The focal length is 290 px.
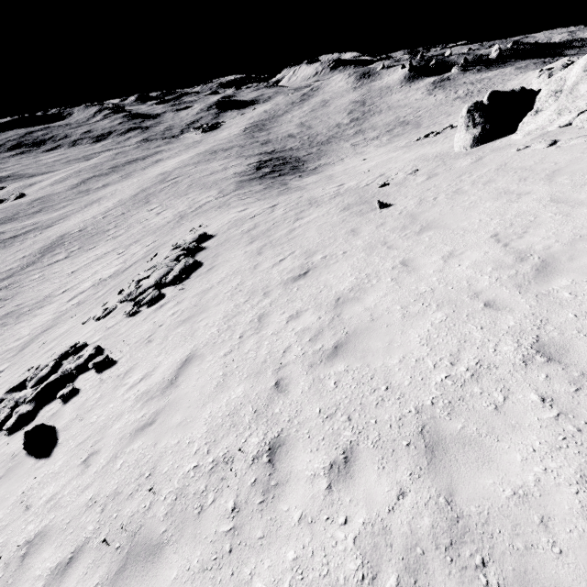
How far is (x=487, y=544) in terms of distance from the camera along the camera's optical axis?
2775 millimetres

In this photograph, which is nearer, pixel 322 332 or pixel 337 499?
pixel 337 499

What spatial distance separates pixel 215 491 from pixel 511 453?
382 centimetres

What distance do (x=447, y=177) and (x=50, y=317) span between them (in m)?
26.2

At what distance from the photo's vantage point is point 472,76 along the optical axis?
252 ft

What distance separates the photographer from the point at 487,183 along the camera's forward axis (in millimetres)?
10828

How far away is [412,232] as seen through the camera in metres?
9.62

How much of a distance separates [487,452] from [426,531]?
3.76 feet

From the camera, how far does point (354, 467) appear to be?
150 inches

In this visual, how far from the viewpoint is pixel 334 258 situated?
9.98 meters

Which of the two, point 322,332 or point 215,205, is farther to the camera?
point 215,205

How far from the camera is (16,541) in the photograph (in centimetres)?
491

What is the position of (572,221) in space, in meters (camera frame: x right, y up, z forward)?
(6.33, 1.63, 6.66)

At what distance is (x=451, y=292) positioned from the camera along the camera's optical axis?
6156 millimetres

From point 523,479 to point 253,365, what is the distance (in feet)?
15.4

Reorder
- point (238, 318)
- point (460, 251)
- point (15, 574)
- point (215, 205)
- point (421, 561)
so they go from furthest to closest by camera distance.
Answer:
point (215, 205)
point (238, 318)
point (460, 251)
point (15, 574)
point (421, 561)

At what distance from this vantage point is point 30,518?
5.22 meters

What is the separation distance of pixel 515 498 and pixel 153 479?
498 centimetres

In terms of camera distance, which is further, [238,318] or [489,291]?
[238,318]

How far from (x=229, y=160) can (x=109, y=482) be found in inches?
2197

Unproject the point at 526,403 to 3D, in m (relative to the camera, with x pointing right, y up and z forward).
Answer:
(2.94, -1.39, 3.72)

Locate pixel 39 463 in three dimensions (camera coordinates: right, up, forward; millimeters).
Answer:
(-5627, -3775, 6512)

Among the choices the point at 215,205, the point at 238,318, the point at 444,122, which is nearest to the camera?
the point at 238,318
